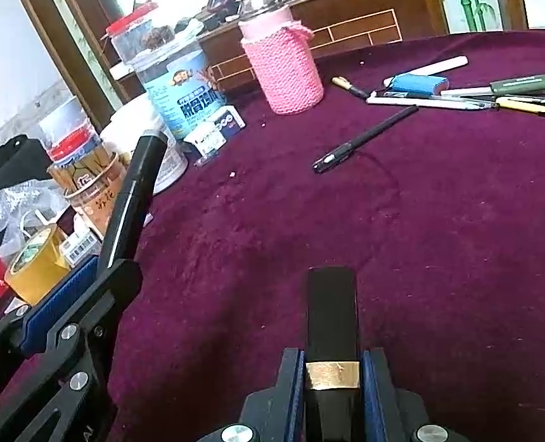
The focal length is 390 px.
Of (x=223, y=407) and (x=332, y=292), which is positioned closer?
(x=332, y=292)

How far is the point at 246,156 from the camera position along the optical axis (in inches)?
18.39

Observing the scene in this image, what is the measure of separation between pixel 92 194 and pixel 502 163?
414 millimetres

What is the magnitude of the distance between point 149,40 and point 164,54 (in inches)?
1.16

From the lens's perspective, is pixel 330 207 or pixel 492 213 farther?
pixel 330 207

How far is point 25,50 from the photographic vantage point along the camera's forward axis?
1374 mm

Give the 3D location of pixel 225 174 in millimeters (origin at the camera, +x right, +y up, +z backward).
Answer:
(-55, 54, -450)

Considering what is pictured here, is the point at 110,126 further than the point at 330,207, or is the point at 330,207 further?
the point at 110,126

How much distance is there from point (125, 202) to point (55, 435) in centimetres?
10.9

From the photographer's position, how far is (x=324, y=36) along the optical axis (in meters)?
1.098

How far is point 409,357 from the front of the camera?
191 mm

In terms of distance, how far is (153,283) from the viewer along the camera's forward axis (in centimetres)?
34.7

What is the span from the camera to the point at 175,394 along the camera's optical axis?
23.9 cm

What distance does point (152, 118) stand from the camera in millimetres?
467

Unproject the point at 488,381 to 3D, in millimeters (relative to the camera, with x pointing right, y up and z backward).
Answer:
(106, -78, -159)

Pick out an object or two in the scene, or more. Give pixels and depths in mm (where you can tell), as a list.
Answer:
- black pen (358, 141): 378 mm
- gold band (333, 376)

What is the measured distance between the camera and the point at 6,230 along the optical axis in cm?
105.9

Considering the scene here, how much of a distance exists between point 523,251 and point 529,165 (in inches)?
3.83
